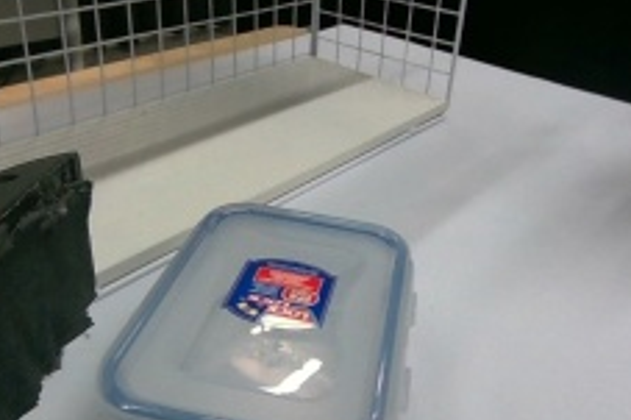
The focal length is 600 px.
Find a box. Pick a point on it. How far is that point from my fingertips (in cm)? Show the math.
Where the fingertips would meet: pixel (382, 193), depth ≈ 11.2 cm
Box: pixel (265, 346), depth ≈ 19.8 cm
Ahead = object depth - fingertip depth = 19.8 - 11.2 = 8.6 cm
Right of the fingertips ≈ -3.0 cm
Down from the fingertips ≈ 5.5 cm
Total distance = √(ahead² + right² + down²) = √(8.6² + (-3.0)² + 5.5²) = 10.6 cm
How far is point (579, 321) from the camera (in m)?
0.30
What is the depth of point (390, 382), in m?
0.19
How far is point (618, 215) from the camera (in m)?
0.40
